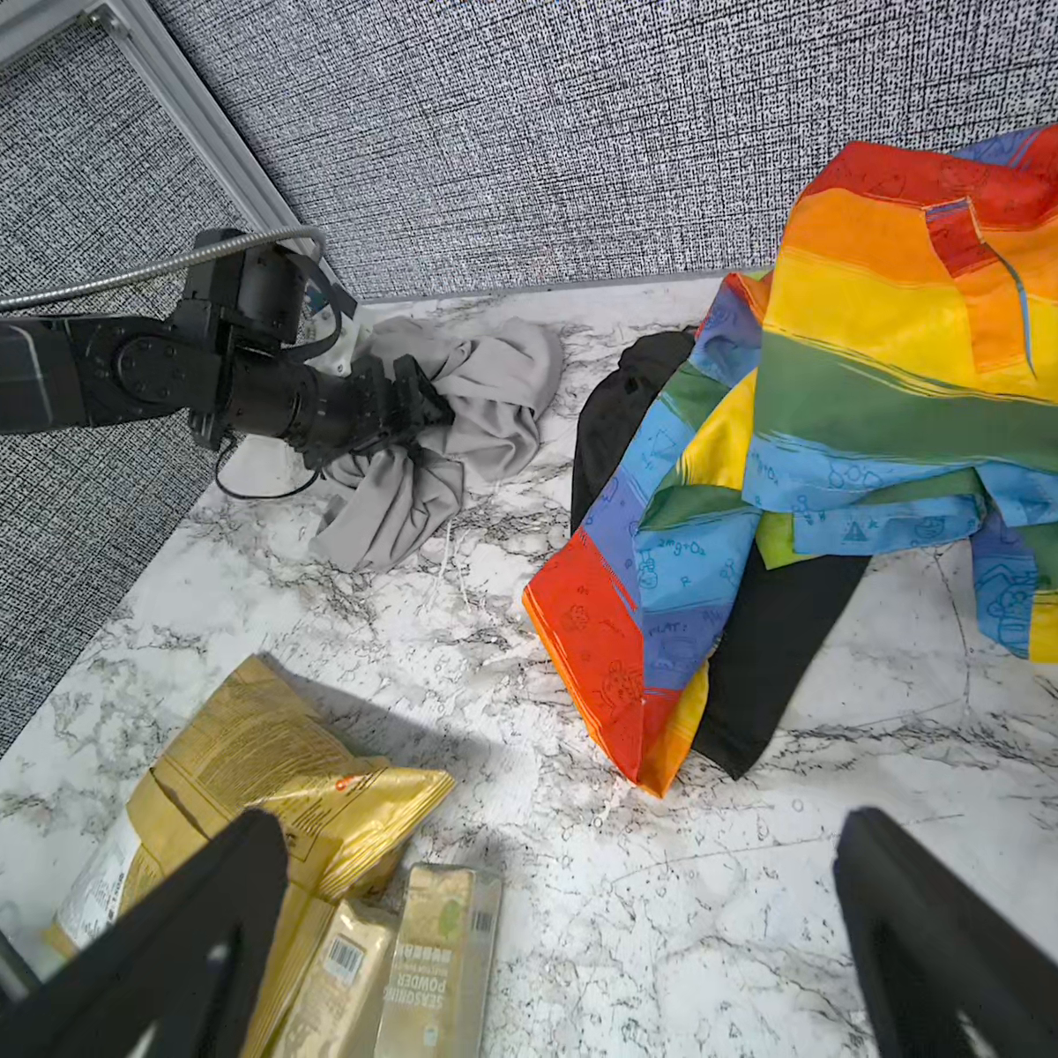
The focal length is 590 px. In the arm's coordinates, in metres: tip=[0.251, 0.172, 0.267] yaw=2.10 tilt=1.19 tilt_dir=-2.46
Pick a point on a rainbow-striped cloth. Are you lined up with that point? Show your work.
Rainbow-striped cloth: at (1024, 336)
Going straight down, the gripper lands at: (748, 968)
Offset right in the image: about 0.198 m
Offset up in the image: about 0.233 m
Image right, in the arm's axes = (cos(yaw), sin(yaw)) = (cos(2.10), sin(2.10)) = (-0.505, 0.863)
Image up, in the arm's axes = (-sin(yaw), cos(yaw)) = (-0.863, -0.505)
Move = offset right * image right + offset up * image up = 0.198 * (-0.505, 0.863) + 0.233 * (-0.863, -0.505) = (-0.301, 0.053) m
New position = tip + move = (0.251, 0.172) + (-0.301, 0.053) = (-0.050, 0.225) m
Distance to move = sqrt((-0.301)^2 + 0.053^2) = 0.306 m
Lined up (within 0.02 m)? 0.306 >= 0.02, so no
